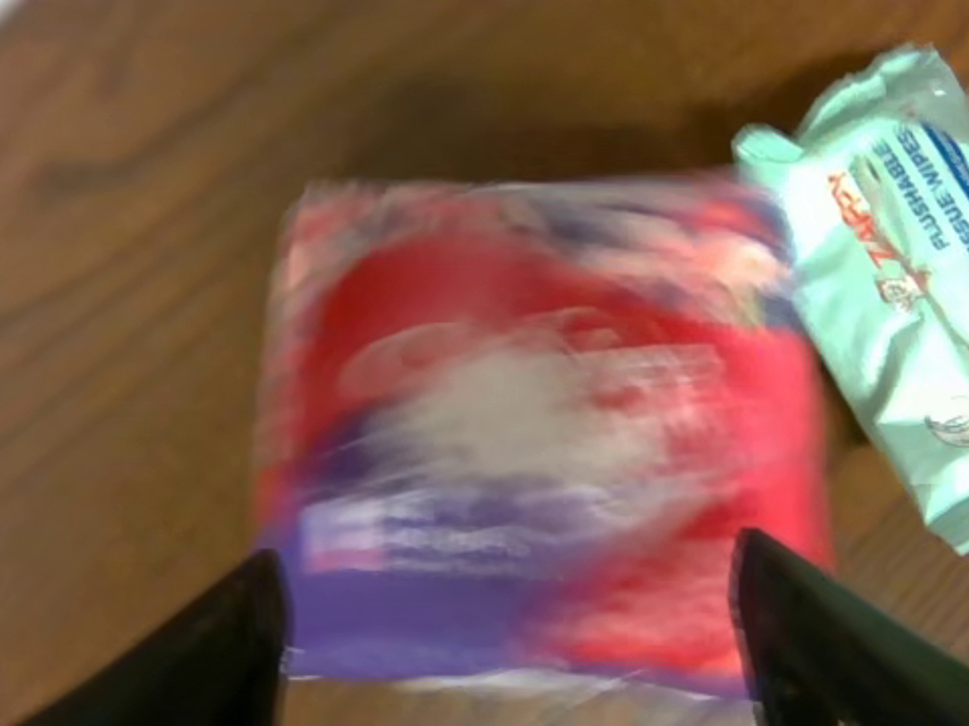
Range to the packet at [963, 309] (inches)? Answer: 6.7
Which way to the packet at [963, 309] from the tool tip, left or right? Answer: right
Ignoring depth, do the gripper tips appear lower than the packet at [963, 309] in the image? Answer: yes
